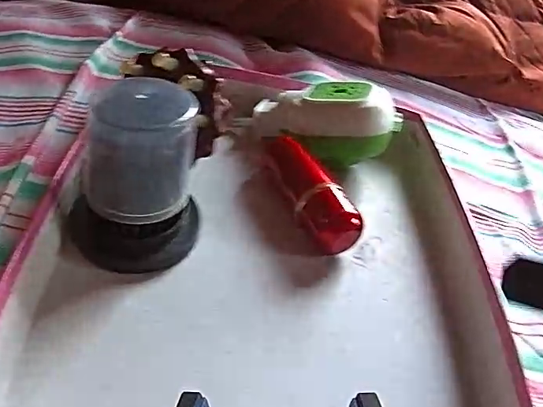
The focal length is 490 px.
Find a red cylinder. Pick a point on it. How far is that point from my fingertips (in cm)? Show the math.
Where the fingertips would meet: pixel (277, 402), depth ~ 13.1 cm
Red cylinder: pixel (321, 204), depth ~ 22.3 cm
Forward = object depth - fingertip depth = 22.3 - 13.1 = 9.2 cm
Right of the fingertips ~ 2.0 cm
Down from the fingertips ~ -6.8 cm
Straight-line distance = sqrt(forward**2 + right**2 + down**2) = sqrt(9.2**2 + 2.0**2 + (-6.8)**2) = 11.6 cm
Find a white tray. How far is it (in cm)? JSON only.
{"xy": [277, 331], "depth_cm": 19.3}
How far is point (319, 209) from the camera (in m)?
0.222
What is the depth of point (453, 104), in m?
0.419
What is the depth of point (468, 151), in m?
0.362
